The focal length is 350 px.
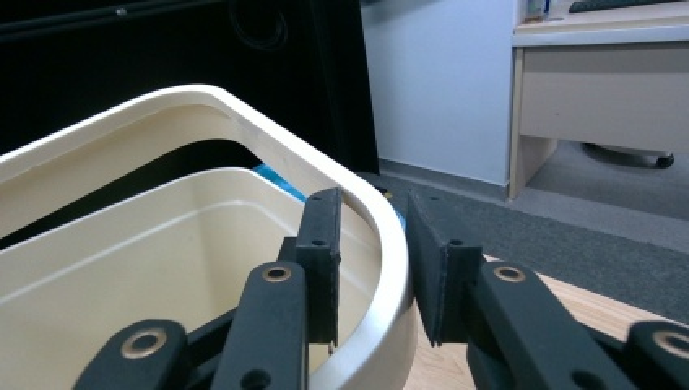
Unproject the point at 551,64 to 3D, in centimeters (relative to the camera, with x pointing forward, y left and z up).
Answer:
(123.0, -73.3, 46.2)

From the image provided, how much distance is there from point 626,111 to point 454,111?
23.99 inches

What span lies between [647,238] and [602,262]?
0.218 meters

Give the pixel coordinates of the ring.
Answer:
(202, 104)

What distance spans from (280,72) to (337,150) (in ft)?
1.435

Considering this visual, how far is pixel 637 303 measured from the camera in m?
1.060

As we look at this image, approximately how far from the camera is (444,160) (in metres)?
1.736

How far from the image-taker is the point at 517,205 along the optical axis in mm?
1543

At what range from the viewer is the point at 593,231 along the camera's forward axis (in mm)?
1326

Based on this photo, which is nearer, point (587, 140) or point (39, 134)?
point (39, 134)

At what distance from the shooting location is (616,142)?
3.988 ft

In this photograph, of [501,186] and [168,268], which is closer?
[168,268]

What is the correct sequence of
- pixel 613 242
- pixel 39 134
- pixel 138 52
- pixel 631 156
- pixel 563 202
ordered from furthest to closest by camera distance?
pixel 631 156 → pixel 563 202 → pixel 613 242 → pixel 138 52 → pixel 39 134

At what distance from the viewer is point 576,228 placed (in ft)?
4.466

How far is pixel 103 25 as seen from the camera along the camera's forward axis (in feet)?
3.449

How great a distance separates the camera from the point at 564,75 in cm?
121.9

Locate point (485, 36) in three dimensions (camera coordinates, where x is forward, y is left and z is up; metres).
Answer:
(1.313, -0.532, 0.596)

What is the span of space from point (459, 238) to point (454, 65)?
154.6 cm
